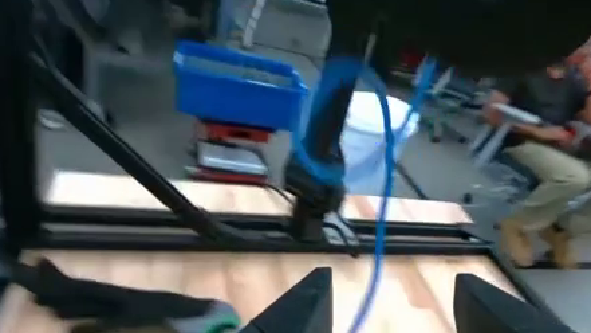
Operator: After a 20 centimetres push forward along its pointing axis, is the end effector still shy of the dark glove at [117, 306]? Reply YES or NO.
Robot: YES.
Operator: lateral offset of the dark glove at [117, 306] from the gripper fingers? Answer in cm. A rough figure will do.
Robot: 27 centimetres left.
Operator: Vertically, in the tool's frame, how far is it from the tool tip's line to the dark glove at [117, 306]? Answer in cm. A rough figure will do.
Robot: 20 centimetres down.
